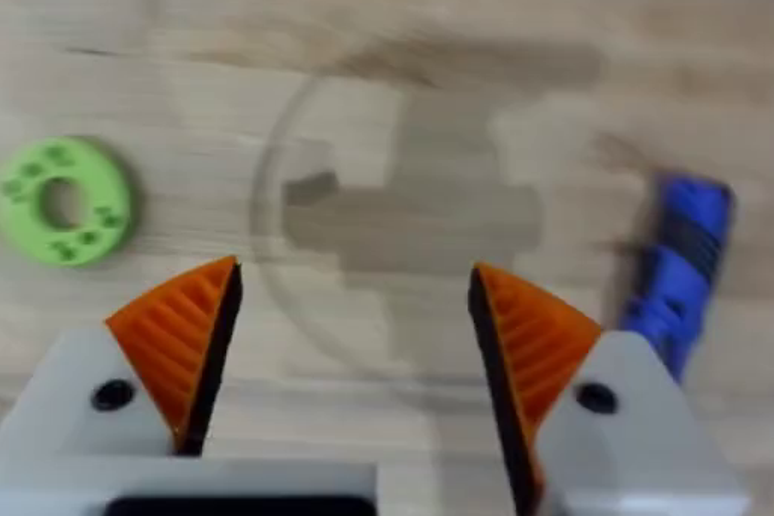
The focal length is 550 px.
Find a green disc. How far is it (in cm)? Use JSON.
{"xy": [68, 159], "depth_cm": 36.6}
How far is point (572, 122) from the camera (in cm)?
38.4
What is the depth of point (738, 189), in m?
0.40
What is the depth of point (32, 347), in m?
0.42
